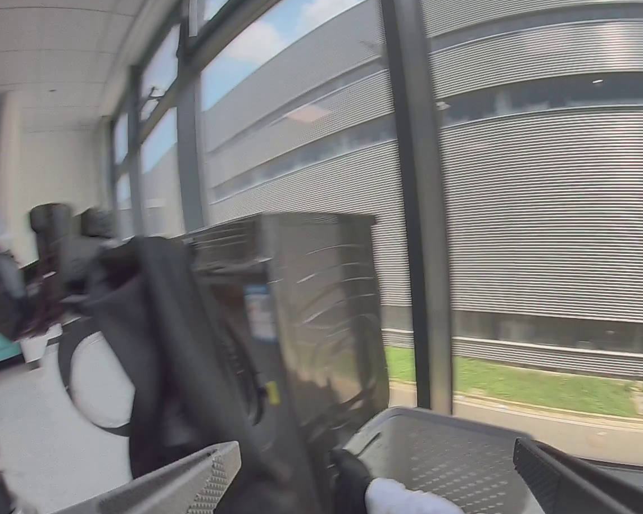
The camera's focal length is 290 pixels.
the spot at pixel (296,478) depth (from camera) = 0.585 m
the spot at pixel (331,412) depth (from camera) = 0.634 m
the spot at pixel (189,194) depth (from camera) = 1.779 m
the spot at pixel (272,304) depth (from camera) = 0.537 m
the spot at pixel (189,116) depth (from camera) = 1.757 m
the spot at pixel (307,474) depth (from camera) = 0.561 m
